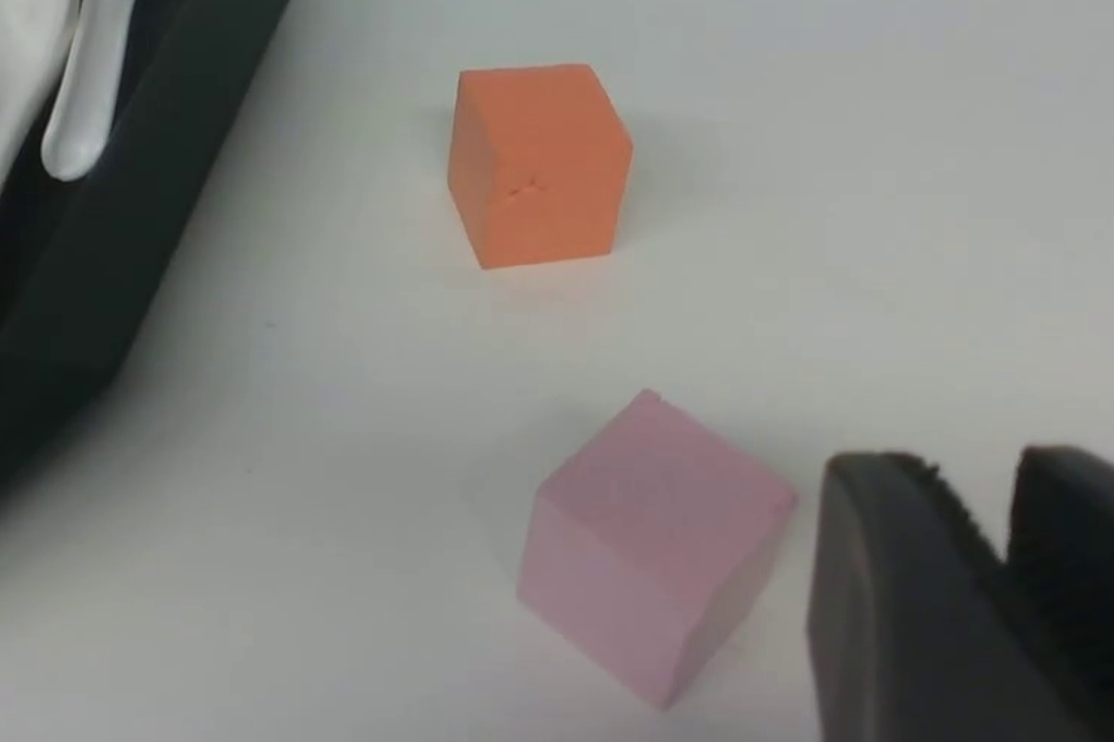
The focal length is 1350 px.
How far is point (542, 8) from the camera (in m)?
0.41
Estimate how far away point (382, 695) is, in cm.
23.4
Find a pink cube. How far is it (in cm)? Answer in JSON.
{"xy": [648, 557], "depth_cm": 21.4}
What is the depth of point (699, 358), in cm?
29.9
